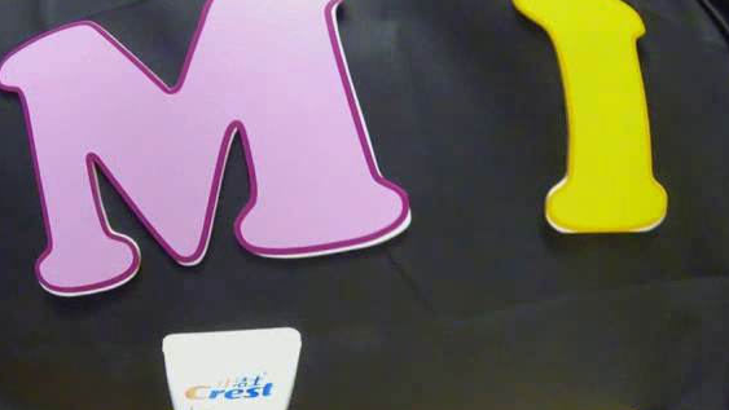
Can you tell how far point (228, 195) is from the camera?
324 mm
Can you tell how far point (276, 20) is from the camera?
314 mm
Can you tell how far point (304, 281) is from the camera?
343 mm
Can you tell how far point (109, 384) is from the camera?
339 mm
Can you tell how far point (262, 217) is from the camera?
329 mm
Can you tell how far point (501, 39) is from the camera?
346 mm
